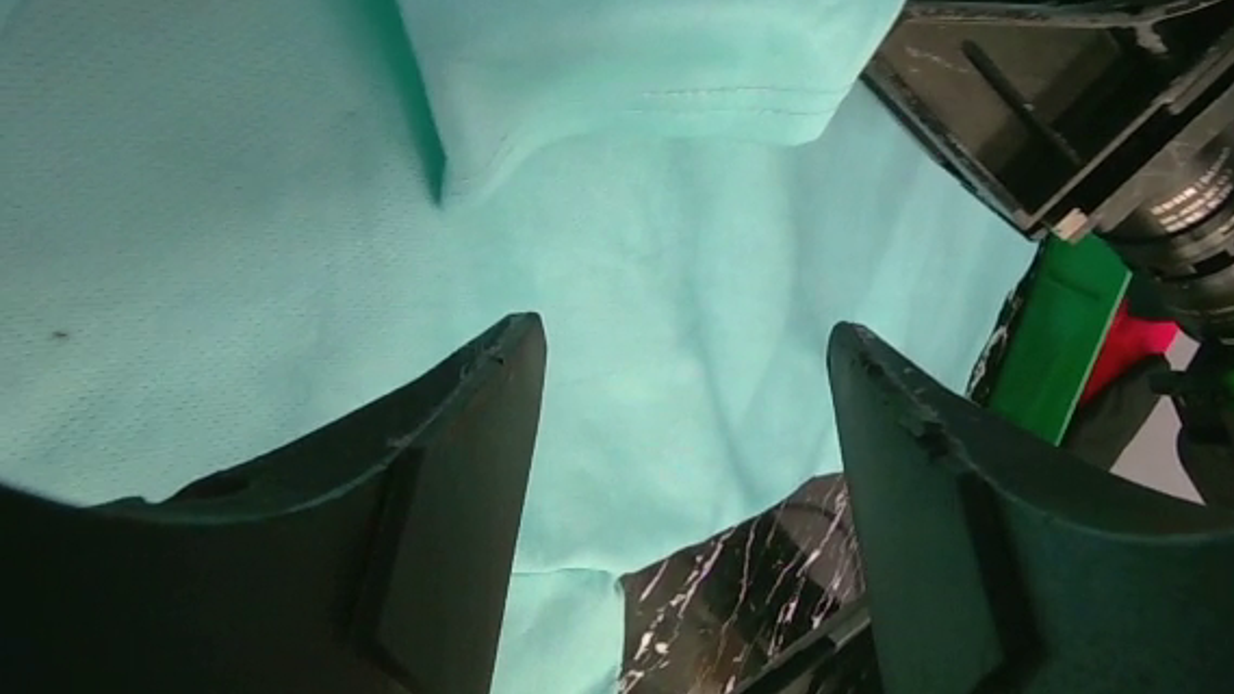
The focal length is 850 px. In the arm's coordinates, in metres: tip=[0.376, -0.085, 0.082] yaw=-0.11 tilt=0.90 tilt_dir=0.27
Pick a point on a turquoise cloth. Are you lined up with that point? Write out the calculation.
Turquoise cloth: at (426, 20)
Spot straight below the gripper: (455, 204)
Offset right in the picture ≈ -0.004 m
Offset up in the picture ≈ 0.045 m
Picture right, in the arm's axes = (cos(yaw), sin(yaw)) = (cos(-0.11), sin(-0.11)) = (0.994, -0.110)
Picture up, in the arm's axes = (-sin(yaw), cos(yaw)) = (0.110, 0.994)
Move = offset right × picture right + offset up × picture up = -0.004 × (0.994, -0.110) + 0.045 × (0.110, 0.994) = (0.001, 0.045) m
Goal = tip + move = (0.376, -0.085) + (0.001, 0.045) = (0.377, -0.040) m
Distance to move = √(0.001² + 0.045²) = 0.045 m
Lined up (within 0.02 m)? 0.045 ≥ 0.02, so no
